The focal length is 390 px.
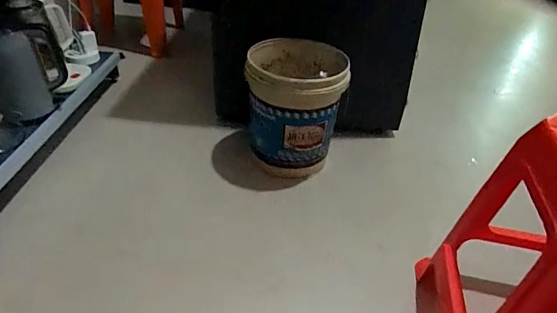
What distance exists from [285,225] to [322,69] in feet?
1.488

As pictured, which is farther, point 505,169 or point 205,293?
point 205,293

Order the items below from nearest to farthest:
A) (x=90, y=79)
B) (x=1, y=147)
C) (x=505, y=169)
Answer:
1. (x=505, y=169)
2. (x=1, y=147)
3. (x=90, y=79)

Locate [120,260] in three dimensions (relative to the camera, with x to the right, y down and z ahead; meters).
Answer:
(-0.423, 0.279, 1.045)

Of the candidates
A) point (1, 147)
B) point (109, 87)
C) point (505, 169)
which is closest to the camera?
point (505, 169)

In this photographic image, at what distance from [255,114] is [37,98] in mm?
577

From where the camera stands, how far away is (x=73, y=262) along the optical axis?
1.025m

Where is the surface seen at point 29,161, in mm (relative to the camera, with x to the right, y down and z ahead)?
(-618, 13, 971)

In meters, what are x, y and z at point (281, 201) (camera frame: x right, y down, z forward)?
(0.009, 0.128, 1.102)

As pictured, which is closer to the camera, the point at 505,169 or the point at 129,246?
the point at 505,169

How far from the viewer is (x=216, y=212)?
109.7 cm

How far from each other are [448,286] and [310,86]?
0.535 meters

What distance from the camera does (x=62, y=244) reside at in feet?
3.400

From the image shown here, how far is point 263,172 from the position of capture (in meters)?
1.128

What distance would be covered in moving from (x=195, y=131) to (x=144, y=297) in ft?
1.746

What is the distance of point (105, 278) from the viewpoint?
40.46 inches

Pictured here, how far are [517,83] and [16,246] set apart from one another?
234.6 cm

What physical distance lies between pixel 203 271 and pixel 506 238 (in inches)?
28.59

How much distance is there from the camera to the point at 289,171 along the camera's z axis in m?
1.117

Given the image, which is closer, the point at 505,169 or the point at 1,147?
the point at 505,169

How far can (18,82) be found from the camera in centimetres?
100.4

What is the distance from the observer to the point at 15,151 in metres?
0.971

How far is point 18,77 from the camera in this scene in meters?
1.001
